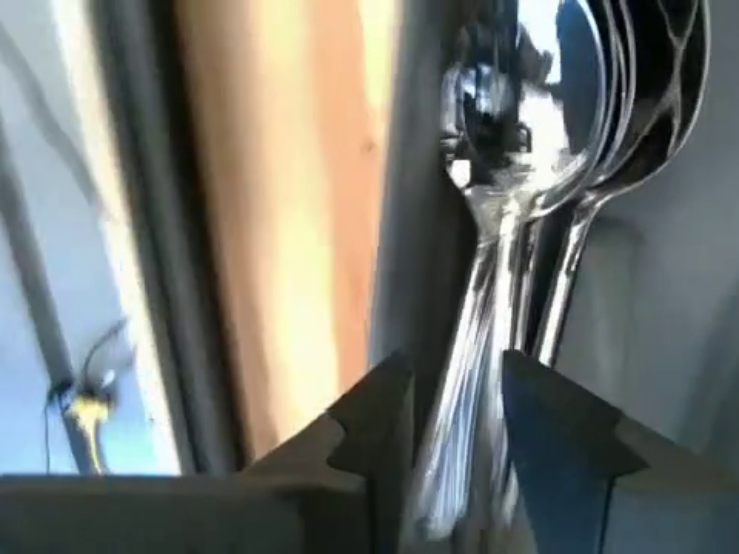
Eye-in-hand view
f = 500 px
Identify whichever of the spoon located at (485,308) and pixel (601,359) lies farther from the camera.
Pixel (601,359).
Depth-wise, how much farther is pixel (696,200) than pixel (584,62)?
0.035 m.
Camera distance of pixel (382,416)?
0.072 m.
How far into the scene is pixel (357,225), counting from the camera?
0.151 m.
